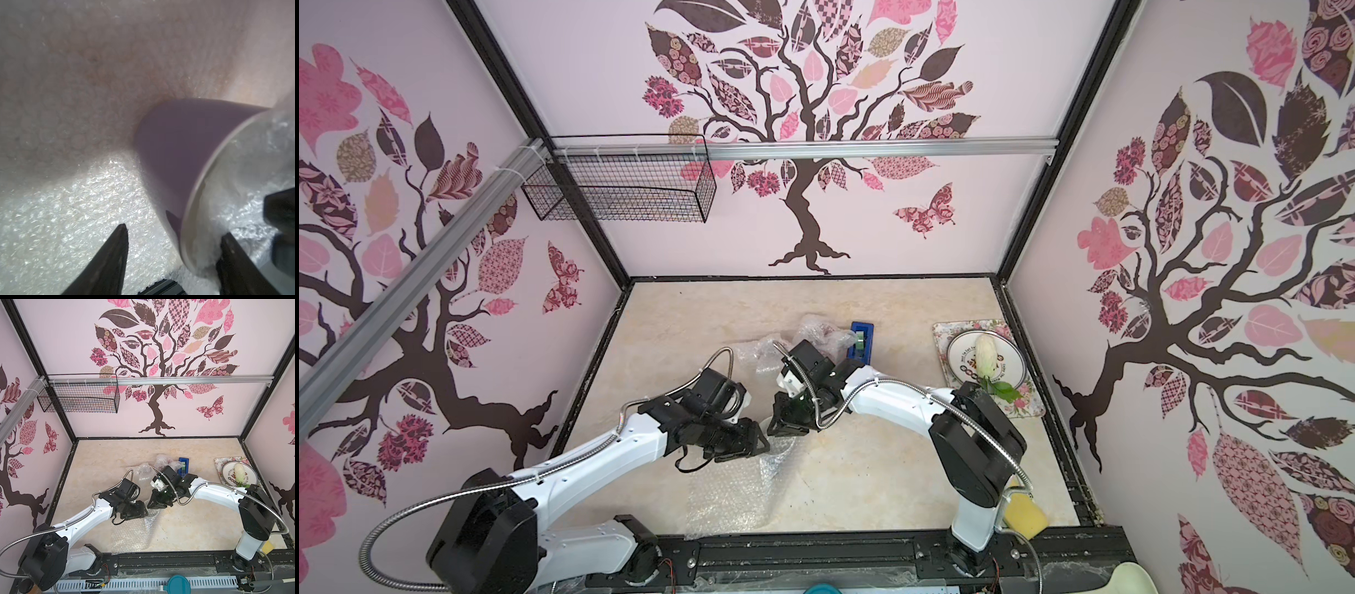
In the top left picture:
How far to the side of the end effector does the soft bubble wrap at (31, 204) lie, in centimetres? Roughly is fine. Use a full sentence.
The lateral shift required before the jaws line up with the soft bubble wrap at (31, 204) is 9 centimetres left.
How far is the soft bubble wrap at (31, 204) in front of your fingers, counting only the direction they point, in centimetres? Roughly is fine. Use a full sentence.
In the gripper's forward direction, the gap from the tips to the soft bubble wrap at (31, 204) measures 2 centimetres.
